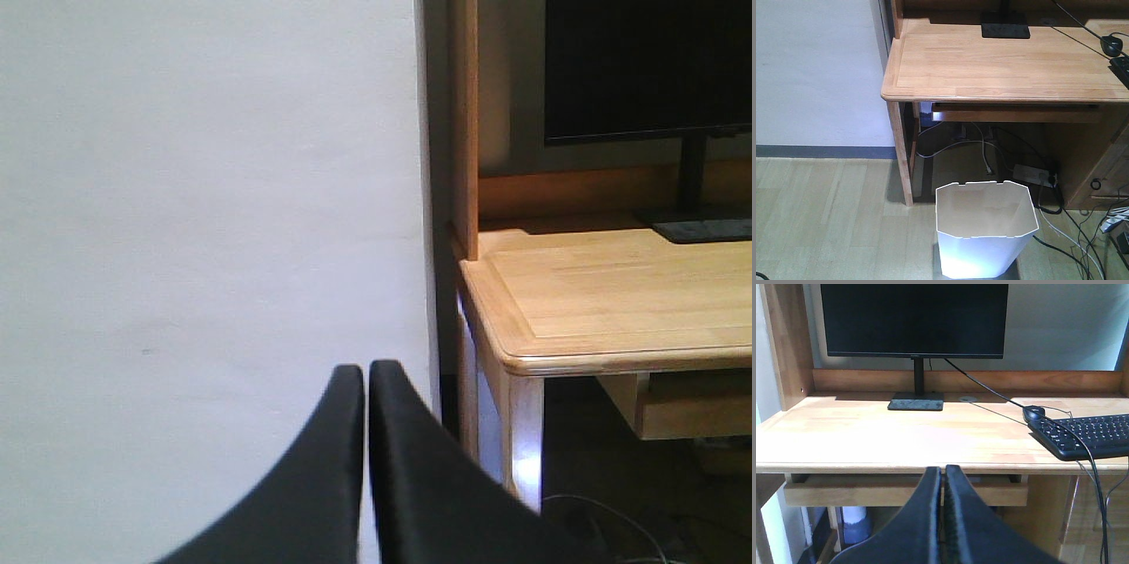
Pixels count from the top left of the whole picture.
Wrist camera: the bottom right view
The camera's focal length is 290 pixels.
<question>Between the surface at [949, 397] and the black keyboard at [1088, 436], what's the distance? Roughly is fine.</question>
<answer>Roughly 51 centimeters in a straight line.</answer>
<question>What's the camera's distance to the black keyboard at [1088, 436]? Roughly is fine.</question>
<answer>68 centimeters or so.</answer>
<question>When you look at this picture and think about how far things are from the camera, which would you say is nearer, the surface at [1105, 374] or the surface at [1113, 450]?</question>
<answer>The surface at [1113, 450] is the nearer one.</answer>
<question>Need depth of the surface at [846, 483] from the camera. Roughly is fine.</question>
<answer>I'd say 63 centimeters.</answer>
